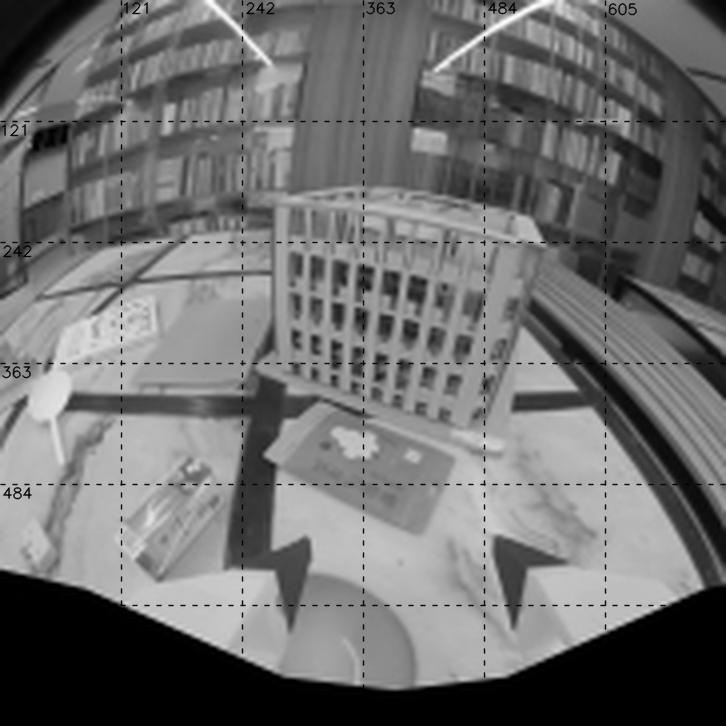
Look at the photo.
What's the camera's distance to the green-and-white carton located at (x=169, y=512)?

26.6 cm

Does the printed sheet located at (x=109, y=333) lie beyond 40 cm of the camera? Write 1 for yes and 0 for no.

1

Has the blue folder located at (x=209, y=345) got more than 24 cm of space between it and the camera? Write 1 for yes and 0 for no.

1

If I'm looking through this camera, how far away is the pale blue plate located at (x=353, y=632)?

21.5 cm

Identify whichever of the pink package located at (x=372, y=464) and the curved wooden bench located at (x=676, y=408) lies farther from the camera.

the curved wooden bench

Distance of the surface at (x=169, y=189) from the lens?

183.4 cm

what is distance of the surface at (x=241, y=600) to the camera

8.2 cm

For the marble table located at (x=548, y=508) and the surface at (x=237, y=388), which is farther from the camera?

the surface at (x=237, y=388)

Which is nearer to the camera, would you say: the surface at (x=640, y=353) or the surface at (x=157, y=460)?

the surface at (x=157, y=460)

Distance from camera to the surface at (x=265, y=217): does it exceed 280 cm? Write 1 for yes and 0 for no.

0

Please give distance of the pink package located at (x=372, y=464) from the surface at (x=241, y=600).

32.3 cm

